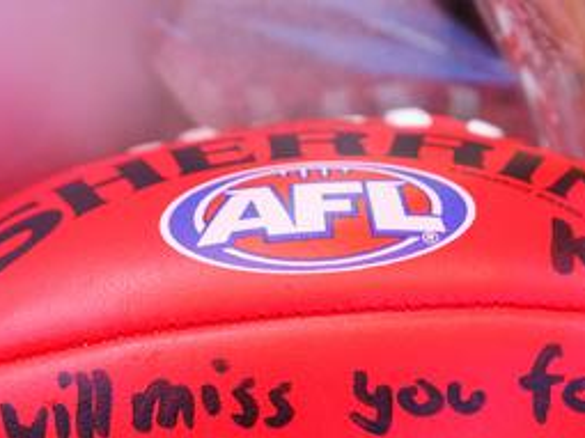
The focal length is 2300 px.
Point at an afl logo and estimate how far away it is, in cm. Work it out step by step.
Location: (317, 216)
Edge pixels: (159, 225), (473, 209)
Span in the image = sqrt((473 - 159)^2 + (225 - 209)^2) = 314 px
Physical span ≈ 7.7 cm
Depth = focal length * physical span / span in the image = 2300 * 7.7 / 314 = 56.4 cm
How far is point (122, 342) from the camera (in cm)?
55.1
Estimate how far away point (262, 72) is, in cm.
70.1
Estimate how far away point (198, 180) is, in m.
0.58
